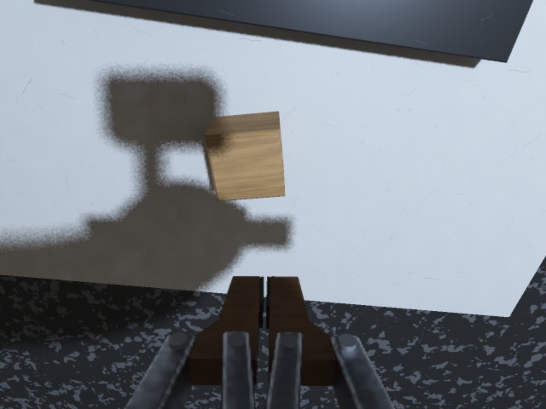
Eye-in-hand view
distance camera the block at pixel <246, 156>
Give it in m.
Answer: Roughly 0.196 meters.
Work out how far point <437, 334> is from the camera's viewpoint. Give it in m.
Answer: Roughly 0.324 meters.
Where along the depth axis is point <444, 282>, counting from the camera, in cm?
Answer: Roughly 29.3 centimeters.
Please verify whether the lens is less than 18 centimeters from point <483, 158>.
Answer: No.
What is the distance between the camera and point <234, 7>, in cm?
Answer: Roughly 17.5 centimeters.
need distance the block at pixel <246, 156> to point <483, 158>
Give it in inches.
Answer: Roughly 6.5 inches.
